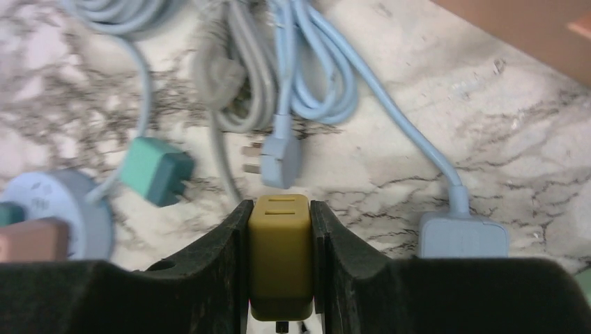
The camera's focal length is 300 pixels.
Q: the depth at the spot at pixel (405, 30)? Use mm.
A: 194 millimetres
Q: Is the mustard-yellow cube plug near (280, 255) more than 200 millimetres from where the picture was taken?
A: no
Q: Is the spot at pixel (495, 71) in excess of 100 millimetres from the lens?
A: yes
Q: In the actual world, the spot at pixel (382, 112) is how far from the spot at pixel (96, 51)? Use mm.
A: 254 millimetres
